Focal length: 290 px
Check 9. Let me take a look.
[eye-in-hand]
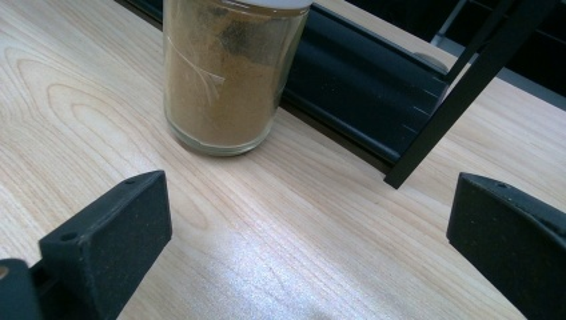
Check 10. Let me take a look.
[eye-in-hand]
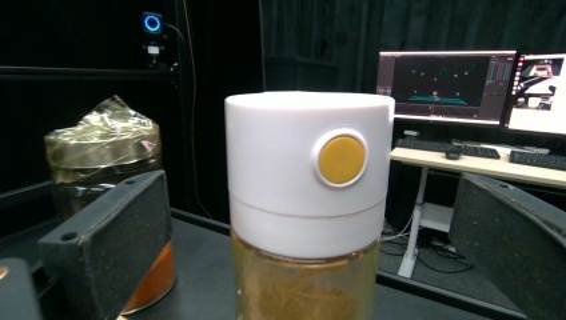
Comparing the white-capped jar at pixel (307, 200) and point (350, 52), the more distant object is point (350, 52).
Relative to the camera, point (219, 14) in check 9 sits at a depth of 5.2in.
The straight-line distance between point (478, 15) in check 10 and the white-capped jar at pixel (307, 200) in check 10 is 82.7in.
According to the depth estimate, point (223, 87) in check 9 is 6.1in from the camera.
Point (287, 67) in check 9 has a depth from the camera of 6.7in.
